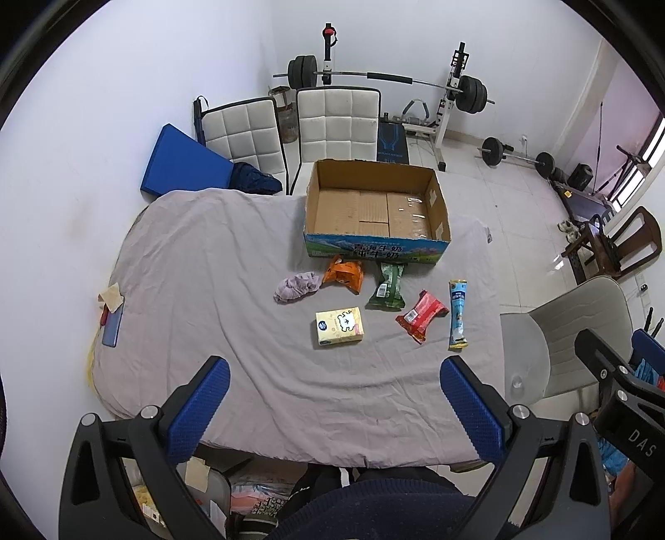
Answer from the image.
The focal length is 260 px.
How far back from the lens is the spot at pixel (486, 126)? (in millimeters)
1679 mm

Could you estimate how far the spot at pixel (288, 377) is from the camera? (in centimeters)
45.0 cm

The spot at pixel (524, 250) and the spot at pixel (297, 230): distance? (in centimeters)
158.8 cm

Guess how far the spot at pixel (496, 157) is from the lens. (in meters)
1.631 m

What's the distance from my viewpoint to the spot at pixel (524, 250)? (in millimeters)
1387 mm

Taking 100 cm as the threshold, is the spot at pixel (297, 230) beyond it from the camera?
no

